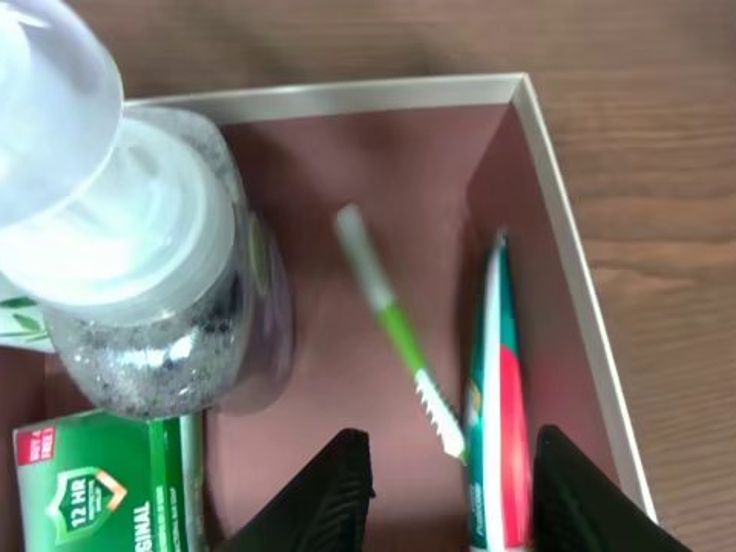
the soap box at pixel <109, 469> side relative to gripper (left/right) = left
remaining TCP advance to the soap box at pixel <109, 469> = 4.8 cm
